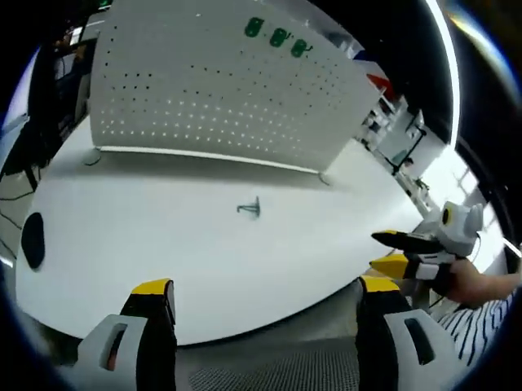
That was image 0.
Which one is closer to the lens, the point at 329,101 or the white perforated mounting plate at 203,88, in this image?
The white perforated mounting plate at 203,88
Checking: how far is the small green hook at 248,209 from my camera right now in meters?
0.342 m
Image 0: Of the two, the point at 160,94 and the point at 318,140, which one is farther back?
The point at 318,140
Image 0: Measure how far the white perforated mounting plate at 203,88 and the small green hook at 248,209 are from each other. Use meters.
0.259 m
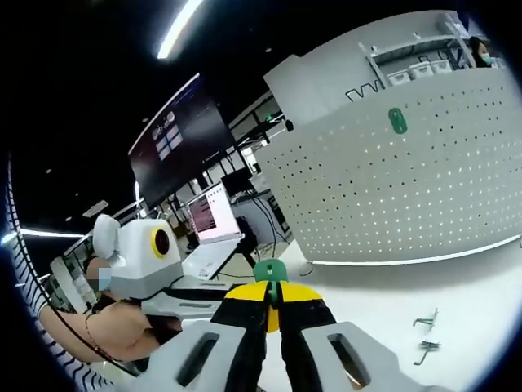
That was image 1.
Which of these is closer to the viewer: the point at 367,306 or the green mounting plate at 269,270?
The green mounting plate at 269,270
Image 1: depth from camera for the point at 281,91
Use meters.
2.484 m
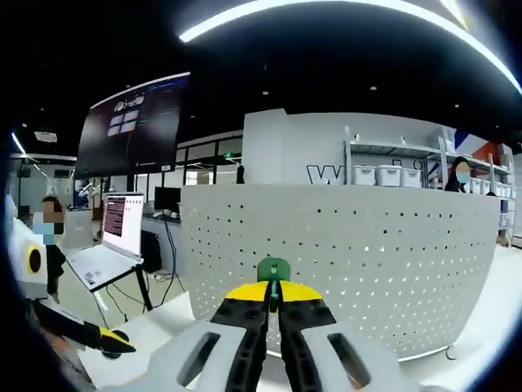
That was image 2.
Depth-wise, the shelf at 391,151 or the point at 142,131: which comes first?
The point at 142,131
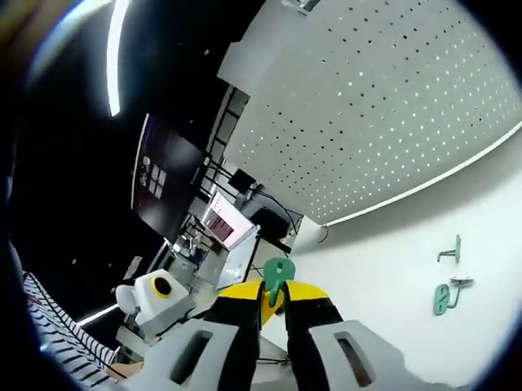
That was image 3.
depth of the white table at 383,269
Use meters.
0.253 m
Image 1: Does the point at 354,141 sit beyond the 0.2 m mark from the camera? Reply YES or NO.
YES
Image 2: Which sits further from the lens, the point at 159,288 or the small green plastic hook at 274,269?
The point at 159,288
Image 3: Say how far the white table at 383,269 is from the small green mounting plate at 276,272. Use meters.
0.253 m
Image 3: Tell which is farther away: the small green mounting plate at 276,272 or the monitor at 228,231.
The monitor
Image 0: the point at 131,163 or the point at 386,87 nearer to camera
The point at 131,163
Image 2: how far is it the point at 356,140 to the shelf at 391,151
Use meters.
0.631 m
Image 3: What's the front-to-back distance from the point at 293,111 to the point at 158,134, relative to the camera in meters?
0.245 m
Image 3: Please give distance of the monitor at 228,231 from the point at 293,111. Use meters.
0.683 m
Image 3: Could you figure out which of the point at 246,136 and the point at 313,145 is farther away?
The point at 246,136
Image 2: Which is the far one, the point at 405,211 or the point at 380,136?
The point at 380,136
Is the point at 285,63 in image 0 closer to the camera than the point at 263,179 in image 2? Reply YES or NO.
YES
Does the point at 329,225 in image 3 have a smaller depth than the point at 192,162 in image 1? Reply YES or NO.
YES
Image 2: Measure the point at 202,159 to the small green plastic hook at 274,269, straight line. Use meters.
4.360 m
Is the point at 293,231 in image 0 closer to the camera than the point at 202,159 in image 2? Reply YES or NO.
YES
